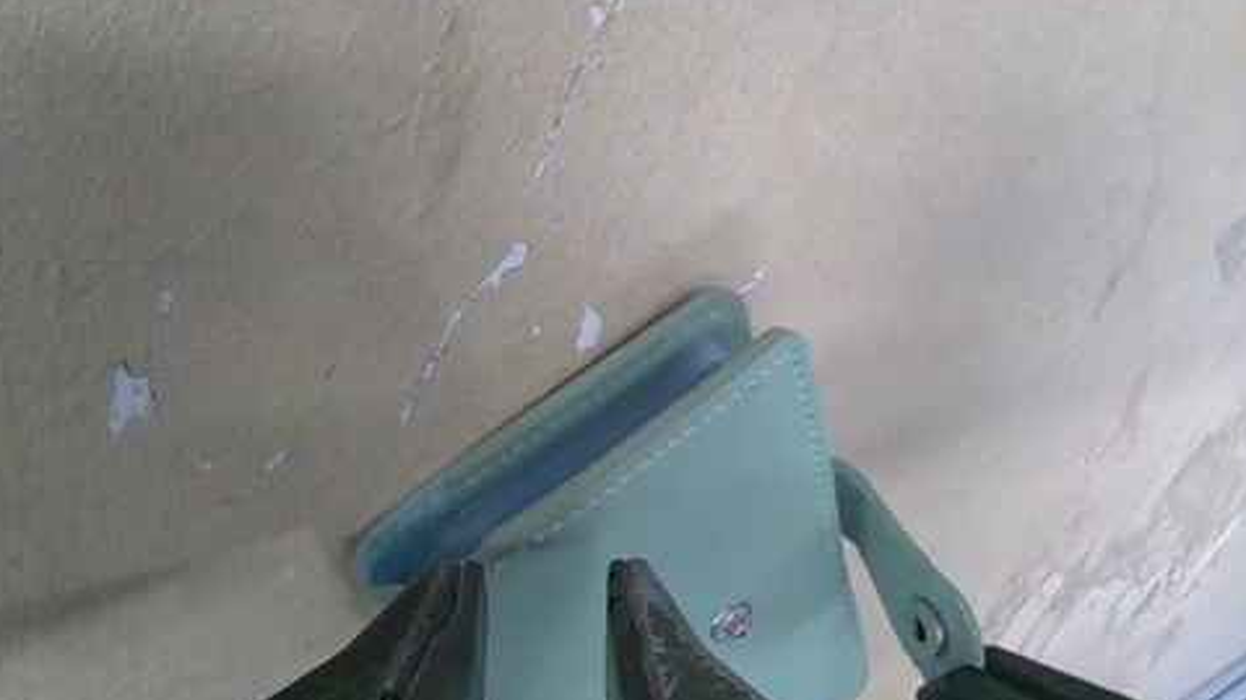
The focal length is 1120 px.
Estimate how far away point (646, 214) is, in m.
0.173
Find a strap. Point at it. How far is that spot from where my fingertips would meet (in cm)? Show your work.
Where the fingertips would meet: at (543, 585), depth: about 14.8 cm
Strap: at (927, 607), depth: about 18.7 cm
Ahead = object depth - fingertip depth = 18.7 - 14.8 = 3.9 cm
Right of the fingertips: about 6.2 cm
Down from the fingertips: about 1.0 cm
Distance = sqrt(ahead^2 + right^2 + down^2) = sqrt(3.9^2 + 6.2^2 + 1.0^2) = 7.4 cm
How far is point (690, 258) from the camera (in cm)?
18.4
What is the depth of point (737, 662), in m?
0.205
